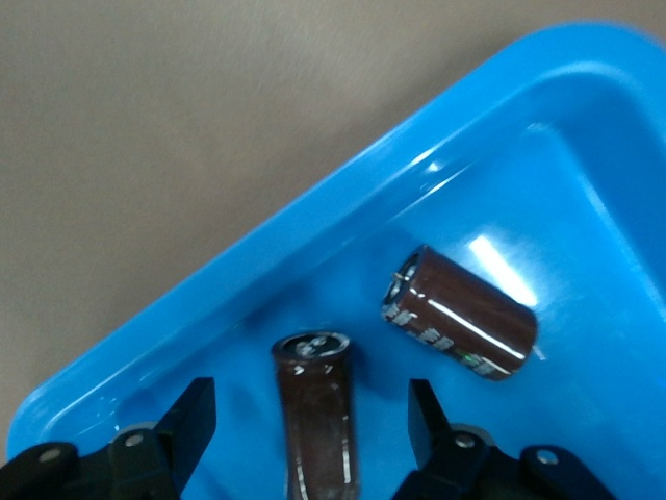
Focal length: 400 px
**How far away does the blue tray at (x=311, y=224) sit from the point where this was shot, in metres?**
roughly 0.123 m

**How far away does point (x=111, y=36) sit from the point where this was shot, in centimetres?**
roughly 15.0 cm

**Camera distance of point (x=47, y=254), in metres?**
roughly 0.165 m

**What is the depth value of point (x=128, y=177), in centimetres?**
roughly 15.8 cm

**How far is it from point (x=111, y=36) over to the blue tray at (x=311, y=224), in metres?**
roughly 0.109 m

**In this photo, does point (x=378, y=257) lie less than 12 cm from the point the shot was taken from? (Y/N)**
N

